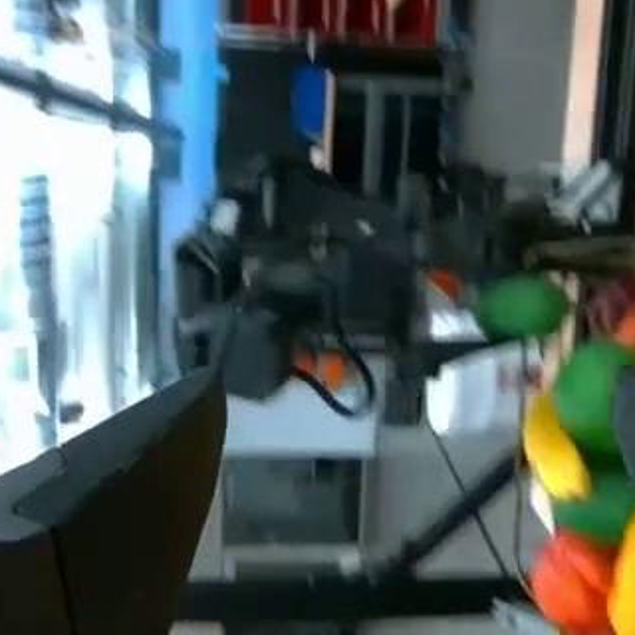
Sweeping a ruler's edge bottom-to-top across the picture, which object does it meet first, the produce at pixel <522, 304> or the fruit at pixel <554, 457>? the fruit
With pixel x growing to the right, is the gripper's x-coordinate smaller or larger than the fruit at pixel <554, 457>'s in the camera image? smaller
If the image were rotated by four quarter turns, would the produce sit on the left or right? right
If this photo were printed mirror-reversed across a two-page spread, which page would the fruit at pixel <554, 457> be on, left or right? left
